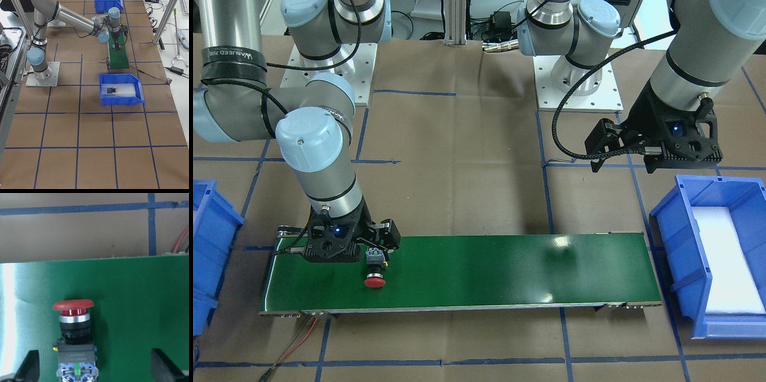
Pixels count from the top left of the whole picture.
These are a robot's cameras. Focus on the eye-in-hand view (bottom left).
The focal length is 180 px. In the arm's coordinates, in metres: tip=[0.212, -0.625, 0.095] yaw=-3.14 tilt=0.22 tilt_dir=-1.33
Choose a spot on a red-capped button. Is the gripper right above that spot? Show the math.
Red-capped button: at (72, 329)
Going straight down, the gripper lands at: (93, 350)
Error right in the image ≈ -0.020 m
Error up in the image ≈ 0.020 m
Image right, in the arm's axes = (cos(yaw), sin(yaw)) = (cos(-3.14), sin(-3.14)) = (-1.000, -0.002)
Image up, in the arm's axes = (-sin(yaw), cos(yaw)) = (0.002, -1.000)
Move = error right × image right + error up × image up = -0.020 × (-1.000, -0.002) + 0.020 × (0.002, -1.000) = (0.020, -0.020) m
New position = tip + move = (0.212, -0.625) + (0.020, -0.020) = (0.232, -0.645) m
Distance to move = √(0.020² + (-0.020)²) = 0.028 m
Lined up (within 0.02 m)? 0.028 ≥ 0.02, so no
